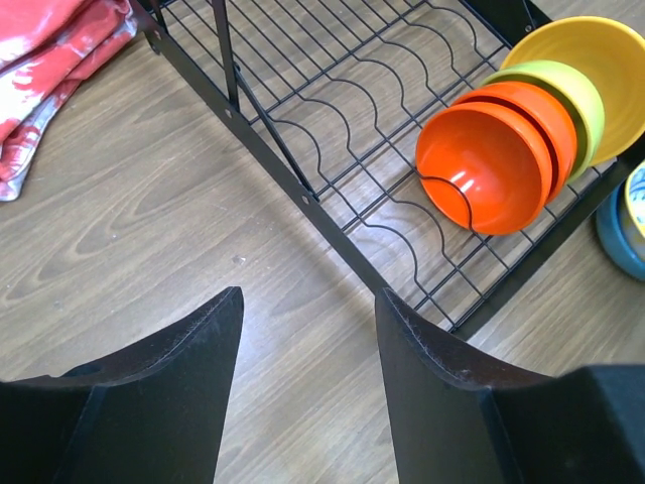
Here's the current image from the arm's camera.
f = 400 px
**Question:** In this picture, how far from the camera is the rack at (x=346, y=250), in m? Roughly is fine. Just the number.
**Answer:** 0.32

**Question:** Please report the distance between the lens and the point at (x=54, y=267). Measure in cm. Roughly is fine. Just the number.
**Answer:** 33

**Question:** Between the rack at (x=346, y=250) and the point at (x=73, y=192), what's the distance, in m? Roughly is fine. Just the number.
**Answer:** 0.25

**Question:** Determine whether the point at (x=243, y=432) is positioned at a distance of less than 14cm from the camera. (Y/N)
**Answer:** N

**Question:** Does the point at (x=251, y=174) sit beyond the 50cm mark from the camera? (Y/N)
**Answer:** N

